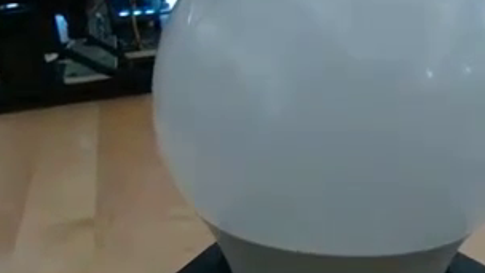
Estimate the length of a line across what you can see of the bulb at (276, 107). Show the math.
Physical size ≈ 4.7 cm
Opposite edges: (161, 38), (476, 226)
Size in the image = √((476 - 161)² + (226 - 38)²) = 367 px
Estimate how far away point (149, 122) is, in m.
0.451
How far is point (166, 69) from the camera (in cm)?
6.7
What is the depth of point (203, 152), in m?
0.063
